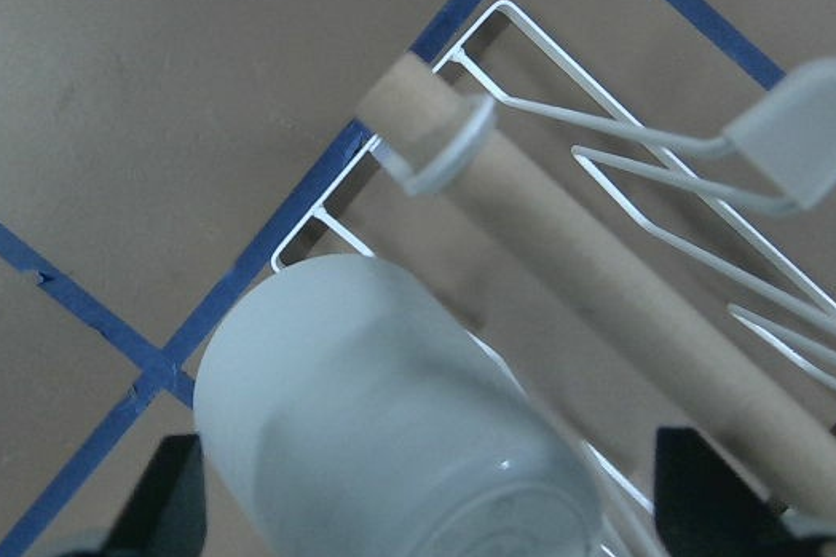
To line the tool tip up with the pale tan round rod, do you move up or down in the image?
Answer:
Up, in its own frame.
